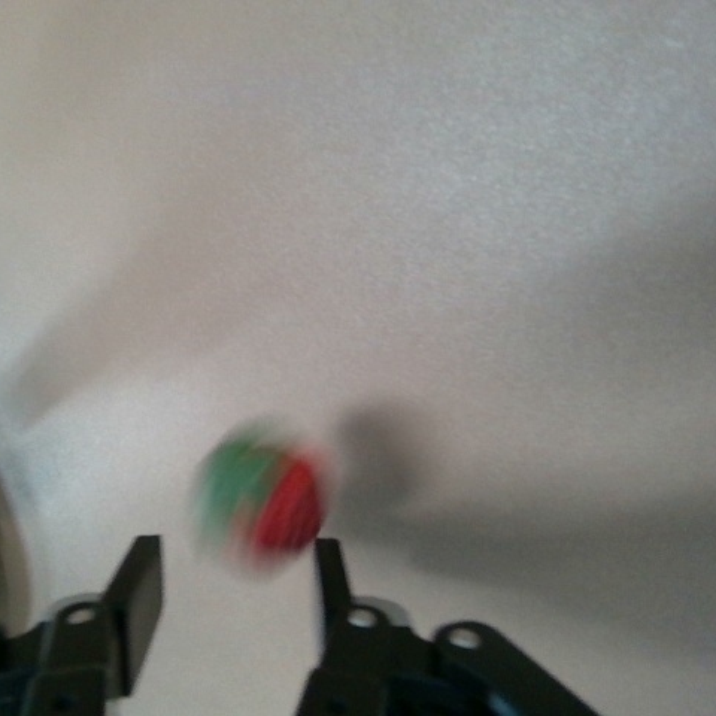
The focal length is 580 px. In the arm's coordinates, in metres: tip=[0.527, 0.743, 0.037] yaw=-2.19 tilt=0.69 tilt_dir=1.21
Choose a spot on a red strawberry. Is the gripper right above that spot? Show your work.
Red strawberry: pixel (266, 516)
Where the gripper would land: (312, 514)
Gap right in the image ~ 0.010 m (measured parallel to the ground, though from here the point appears left of the landing spot)
Gap up in the image ~ 0.020 m
Image right, in the arm's axes = (cos(yaw), sin(yaw)) = (cos(-2.19), sin(-2.19)) = (-0.580, -0.814)
Image up, in the arm's axes = (-sin(yaw), cos(yaw)) = (0.814, -0.580)
Move = gap right * image right + gap up * image up = 0.010 * (-0.580, -0.814) + 0.020 * (0.814, -0.580) = (0.010, -0.020) m
Goal = tip + move = (0.527, 0.743) + (0.010, -0.020) = (0.537, 0.723) m
Length of the move = sqrt(0.010**2 + (-0.020)**2) = 0.022 m
Lined up (within 0.02 m)? 0.022 >= 0.02, so no
